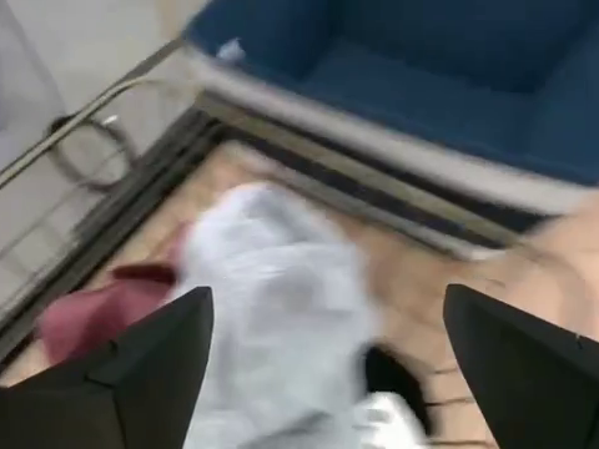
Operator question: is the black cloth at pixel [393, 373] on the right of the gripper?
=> yes
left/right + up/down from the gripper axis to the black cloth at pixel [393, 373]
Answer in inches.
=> It's 2.3 in right and 5.0 in down in the gripper's frame.
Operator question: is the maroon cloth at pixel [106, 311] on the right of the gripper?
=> no
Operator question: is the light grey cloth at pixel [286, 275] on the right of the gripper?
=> no
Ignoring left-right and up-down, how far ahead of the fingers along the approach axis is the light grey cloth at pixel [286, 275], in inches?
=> It's 1.9 in.
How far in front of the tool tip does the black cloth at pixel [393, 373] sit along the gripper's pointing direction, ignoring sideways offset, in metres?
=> 0.124 m ahead.
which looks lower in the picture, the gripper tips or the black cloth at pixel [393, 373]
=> In the picture, the black cloth at pixel [393, 373] appears lower than the gripper tips.
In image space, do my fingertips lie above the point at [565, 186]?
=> No.
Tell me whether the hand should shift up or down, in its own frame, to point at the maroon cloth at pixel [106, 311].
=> Move the gripper down.
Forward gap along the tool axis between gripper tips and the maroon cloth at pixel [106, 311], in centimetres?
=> About 6.4 cm along the axis.
